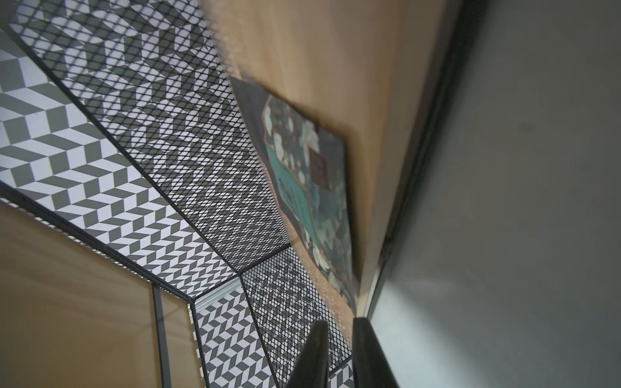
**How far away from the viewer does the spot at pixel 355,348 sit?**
around 7.3 centimeters

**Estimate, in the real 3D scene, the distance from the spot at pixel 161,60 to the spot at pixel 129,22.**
around 3.4 centimeters

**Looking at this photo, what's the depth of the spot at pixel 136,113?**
around 24.9 centimeters

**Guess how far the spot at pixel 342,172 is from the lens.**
around 5.3 centimeters

